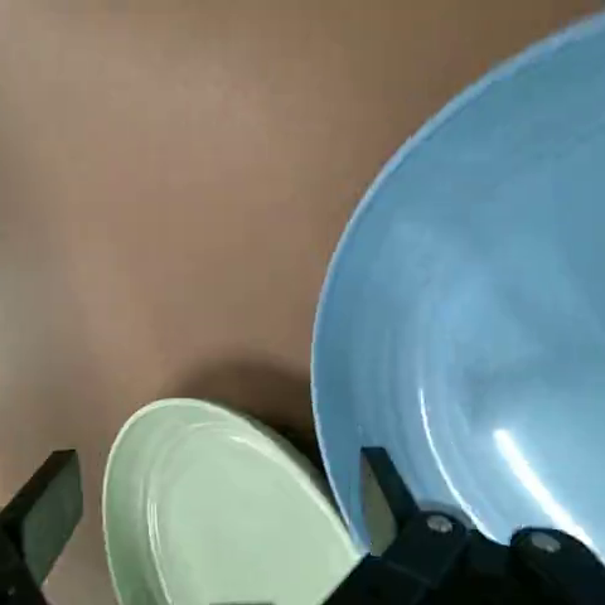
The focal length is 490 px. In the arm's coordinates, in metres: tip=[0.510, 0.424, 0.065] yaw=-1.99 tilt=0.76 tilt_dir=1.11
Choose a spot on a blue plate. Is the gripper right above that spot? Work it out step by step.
Blue plate: pixel (483, 330)
Spot straight below the gripper: (341, 423)
Gap right in the picture ≈ 0.056 m
Gap up in the picture ≈ 0.045 m
Picture right, in the arm's axes = (cos(yaw), sin(yaw)) = (cos(-1.99), sin(-1.99)) = (-0.407, -0.913)
Picture up, in the arm's axes = (-sin(yaw), cos(yaw)) = (0.913, -0.407)
Move = gap right * picture right + gap up * picture up = 0.056 * (-0.407, -0.913) + 0.045 * (0.913, -0.407) = (0.018, -0.069) m
New position = tip + move = (0.510, 0.424) + (0.018, -0.069) = (0.528, 0.355) m
Distance to move = sqrt(0.018^2 + (-0.069)^2) = 0.071 m
Lined up (within 0.02 m)? 0.071 >= 0.02, so no
